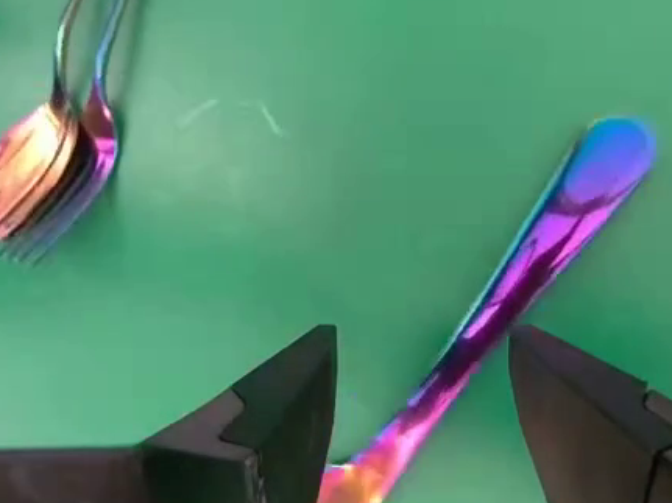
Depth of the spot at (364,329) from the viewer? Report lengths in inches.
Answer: 5.6 in
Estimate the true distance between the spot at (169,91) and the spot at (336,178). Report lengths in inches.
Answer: 2.8 in
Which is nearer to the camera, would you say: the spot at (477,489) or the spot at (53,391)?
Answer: The spot at (477,489)
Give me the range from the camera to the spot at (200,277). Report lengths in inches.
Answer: 6.6 in
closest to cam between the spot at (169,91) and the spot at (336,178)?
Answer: The spot at (336,178)
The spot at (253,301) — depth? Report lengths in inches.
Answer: 6.2 in
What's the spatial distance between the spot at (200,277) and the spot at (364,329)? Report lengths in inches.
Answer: 2.3 in
